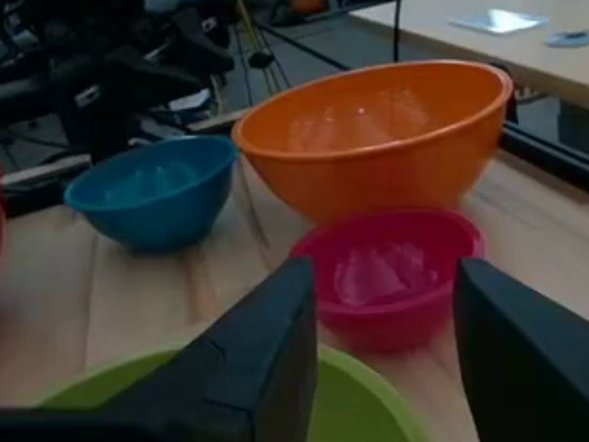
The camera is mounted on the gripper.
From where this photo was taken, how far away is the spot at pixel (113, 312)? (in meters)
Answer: roughly 0.47 m
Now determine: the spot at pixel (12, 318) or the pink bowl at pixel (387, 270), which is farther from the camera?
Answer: the spot at pixel (12, 318)
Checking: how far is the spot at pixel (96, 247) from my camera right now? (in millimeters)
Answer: roughly 585 mm
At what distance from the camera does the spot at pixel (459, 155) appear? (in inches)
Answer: roughly 16 in
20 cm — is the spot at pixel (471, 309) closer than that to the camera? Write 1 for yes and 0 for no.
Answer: 1
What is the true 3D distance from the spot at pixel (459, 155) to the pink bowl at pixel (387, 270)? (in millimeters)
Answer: roughly 91 mm
